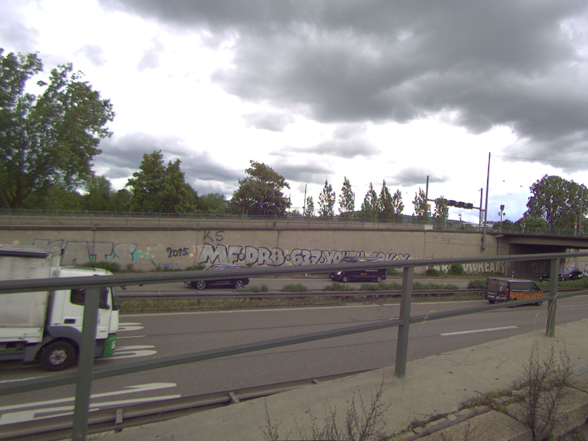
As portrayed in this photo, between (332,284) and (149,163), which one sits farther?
(149,163)

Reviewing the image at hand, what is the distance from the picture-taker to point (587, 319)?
70.3 ft

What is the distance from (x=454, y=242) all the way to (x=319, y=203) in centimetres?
2189

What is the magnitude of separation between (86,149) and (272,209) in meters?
21.2

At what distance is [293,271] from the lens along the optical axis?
36527 millimetres

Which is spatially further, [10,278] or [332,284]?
[332,284]

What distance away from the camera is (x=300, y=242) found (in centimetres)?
3853

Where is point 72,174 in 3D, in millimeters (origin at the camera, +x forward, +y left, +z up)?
(44280, 26147, 5262)

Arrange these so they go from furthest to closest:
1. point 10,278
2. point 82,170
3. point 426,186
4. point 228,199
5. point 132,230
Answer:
point 426,186
point 228,199
point 82,170
point 132,230
point 10,278

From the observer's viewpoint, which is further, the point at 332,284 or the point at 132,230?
the point at 132,230

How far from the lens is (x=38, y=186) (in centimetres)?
4166

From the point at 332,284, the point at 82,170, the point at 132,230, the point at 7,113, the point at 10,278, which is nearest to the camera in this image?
the point at 10,278

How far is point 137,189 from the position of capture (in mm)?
39808

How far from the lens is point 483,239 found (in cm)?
5465

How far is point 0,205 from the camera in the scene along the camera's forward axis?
40.4 meters

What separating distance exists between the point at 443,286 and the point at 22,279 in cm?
2603

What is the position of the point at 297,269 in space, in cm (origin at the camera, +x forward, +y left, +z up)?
(3815, -41, -500)

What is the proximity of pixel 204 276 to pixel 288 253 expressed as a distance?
13092 millimetres

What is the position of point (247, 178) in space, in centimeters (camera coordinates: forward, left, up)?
(4755, 600, 529)

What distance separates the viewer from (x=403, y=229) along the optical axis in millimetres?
46112

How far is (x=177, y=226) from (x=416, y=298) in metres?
20.9

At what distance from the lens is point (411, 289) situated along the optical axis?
26076 millimetres

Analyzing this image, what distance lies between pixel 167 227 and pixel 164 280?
695 cm
